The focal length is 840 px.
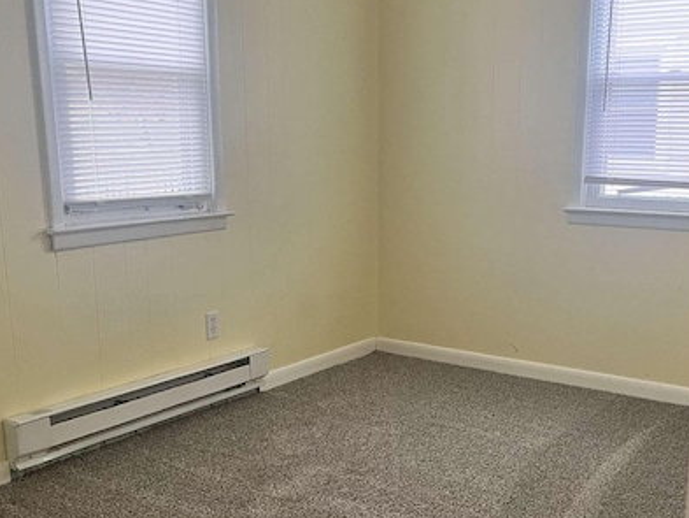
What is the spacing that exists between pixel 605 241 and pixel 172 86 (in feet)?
6.77

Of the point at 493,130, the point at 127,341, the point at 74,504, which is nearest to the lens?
the point at 74,504

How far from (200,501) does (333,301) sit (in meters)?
1.82

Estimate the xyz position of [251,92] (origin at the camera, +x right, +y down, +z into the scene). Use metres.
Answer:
(-0.41, -0.75, 3.87)

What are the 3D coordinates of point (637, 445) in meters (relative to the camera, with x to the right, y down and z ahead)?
(1.17, 0.74, 3.22)

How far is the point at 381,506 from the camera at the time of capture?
2.71 m

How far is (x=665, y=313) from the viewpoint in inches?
148

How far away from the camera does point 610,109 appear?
3.84 m

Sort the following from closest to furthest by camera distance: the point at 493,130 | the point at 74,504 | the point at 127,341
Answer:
the point at 74,504 → the point at 127,341 → the point at 493,130

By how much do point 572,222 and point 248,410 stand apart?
177 cm

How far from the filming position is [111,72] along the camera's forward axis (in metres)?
3.31

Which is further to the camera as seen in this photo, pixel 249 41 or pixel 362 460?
pixel 249 41

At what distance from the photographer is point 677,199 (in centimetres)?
371

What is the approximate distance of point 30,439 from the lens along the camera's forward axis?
3.00m

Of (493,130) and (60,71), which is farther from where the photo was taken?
(493,130)

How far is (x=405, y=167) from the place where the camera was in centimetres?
455

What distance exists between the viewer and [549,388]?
3.99 metres

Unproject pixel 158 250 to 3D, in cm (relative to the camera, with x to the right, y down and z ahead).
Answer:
(-76, -3, 353)

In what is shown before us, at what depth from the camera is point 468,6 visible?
420 cm

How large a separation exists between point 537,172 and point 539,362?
951 millimetres

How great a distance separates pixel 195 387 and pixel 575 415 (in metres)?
1.66

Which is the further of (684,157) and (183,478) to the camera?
(684,157)

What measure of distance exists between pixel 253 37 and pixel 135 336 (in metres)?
1.43
